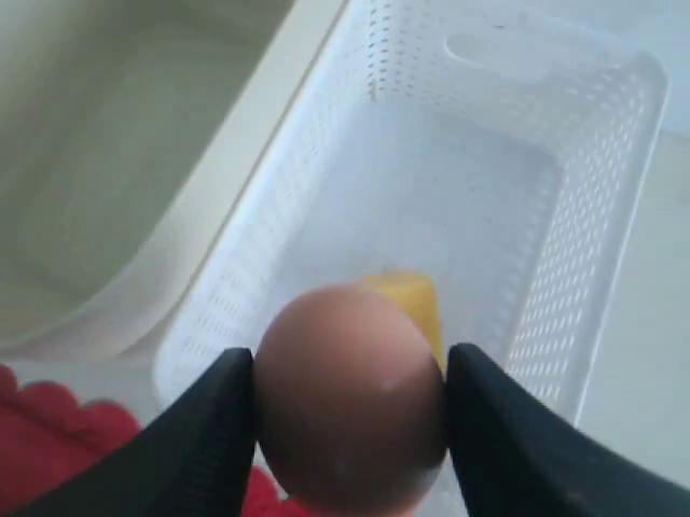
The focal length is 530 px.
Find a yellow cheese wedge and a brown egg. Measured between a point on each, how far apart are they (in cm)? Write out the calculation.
Yellow cheese wedge: at (411, 290), depth ≈ 24.4 cm
Brown egg: at (348, 379), depth ≈ 9.6 cm
Difference in the image plane ≈ 3.0 cm
Depth difference = 24.4 − 9.6 = 14.8 cm
Total distance = √(difference in the image plane² + depth difference²) = √(3.0² + 14.8²) = 15.1 cm
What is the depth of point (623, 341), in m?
0.285
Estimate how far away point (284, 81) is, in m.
0.215
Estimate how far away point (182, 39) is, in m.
0.346
